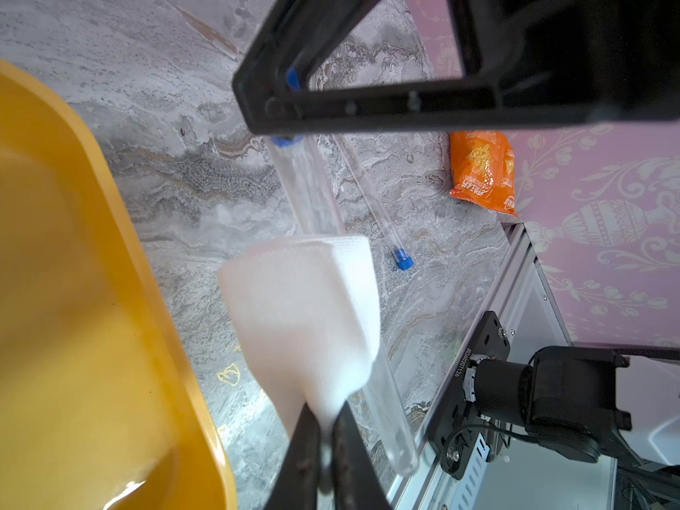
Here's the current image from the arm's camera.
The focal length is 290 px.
If the gripper was sweeping rightward in the camera view to line up with the test tube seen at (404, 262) and stopped now, which describes its error, overshot or stopped short?
Stopped short
Reading the image line by line, starting at the top like a page of text, which of the orange packet seen at (481, 151) or the test tube comes later?
The test tube
